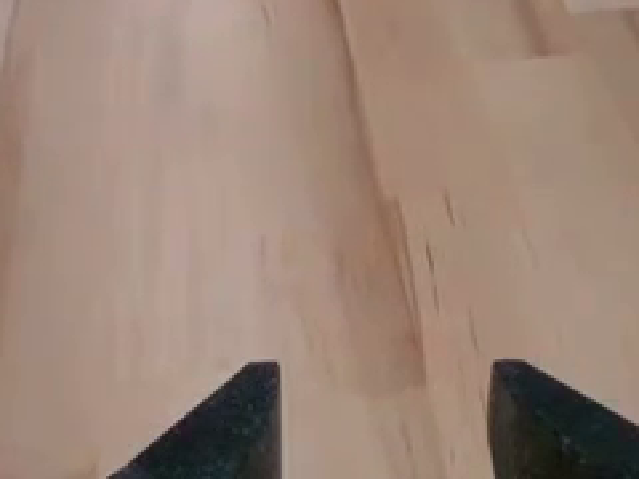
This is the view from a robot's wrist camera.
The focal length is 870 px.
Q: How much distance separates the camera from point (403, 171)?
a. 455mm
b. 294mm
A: b
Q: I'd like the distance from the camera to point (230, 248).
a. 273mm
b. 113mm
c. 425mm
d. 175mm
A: a
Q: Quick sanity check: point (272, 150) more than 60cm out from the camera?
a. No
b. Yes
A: a
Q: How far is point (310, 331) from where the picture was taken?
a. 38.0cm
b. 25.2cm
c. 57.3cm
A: b
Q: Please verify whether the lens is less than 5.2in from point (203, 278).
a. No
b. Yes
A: a
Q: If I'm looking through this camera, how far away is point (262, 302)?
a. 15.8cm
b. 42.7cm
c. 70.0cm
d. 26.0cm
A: d
